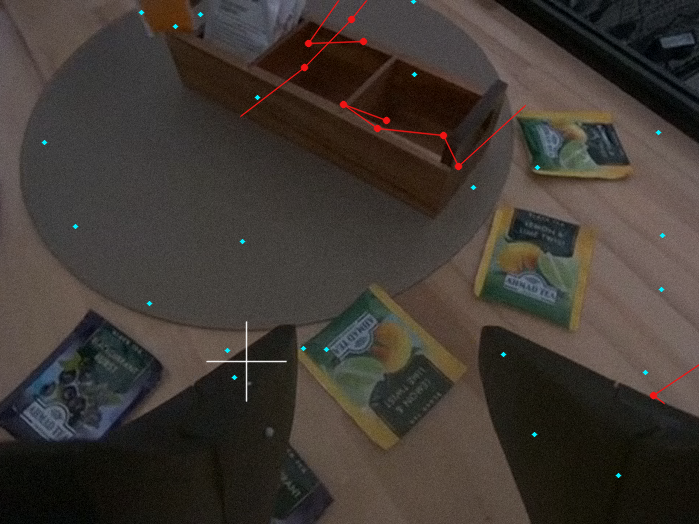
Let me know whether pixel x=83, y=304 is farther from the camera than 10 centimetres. yes
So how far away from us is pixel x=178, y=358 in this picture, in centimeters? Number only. 27.5
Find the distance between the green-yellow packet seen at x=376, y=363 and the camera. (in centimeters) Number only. 27.0
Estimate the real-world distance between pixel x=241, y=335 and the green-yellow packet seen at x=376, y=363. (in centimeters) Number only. 8.2
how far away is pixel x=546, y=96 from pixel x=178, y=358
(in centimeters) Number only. 34.0
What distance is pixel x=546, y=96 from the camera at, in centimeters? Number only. 38.3
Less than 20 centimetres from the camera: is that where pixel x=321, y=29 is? no
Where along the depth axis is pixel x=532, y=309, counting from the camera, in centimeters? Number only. 28.6
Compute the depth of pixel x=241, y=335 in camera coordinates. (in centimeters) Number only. 28.3
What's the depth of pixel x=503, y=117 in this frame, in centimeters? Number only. 37.1
